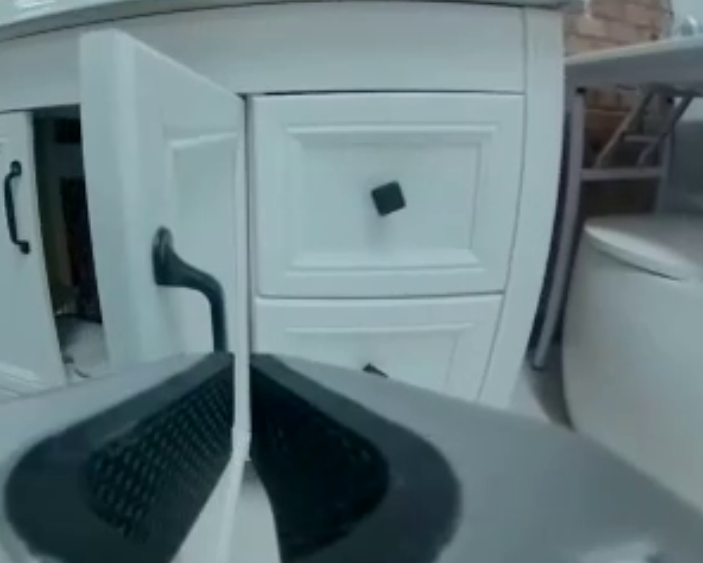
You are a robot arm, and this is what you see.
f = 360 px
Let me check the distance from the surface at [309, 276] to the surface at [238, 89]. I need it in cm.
21.2cm
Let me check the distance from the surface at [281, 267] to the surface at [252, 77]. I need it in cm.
20.2cm
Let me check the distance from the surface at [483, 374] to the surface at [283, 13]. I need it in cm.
48.4cm
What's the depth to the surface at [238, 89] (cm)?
29.8cm
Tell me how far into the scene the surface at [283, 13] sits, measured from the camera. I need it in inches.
10.7in
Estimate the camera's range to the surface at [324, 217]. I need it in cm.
36.9cm
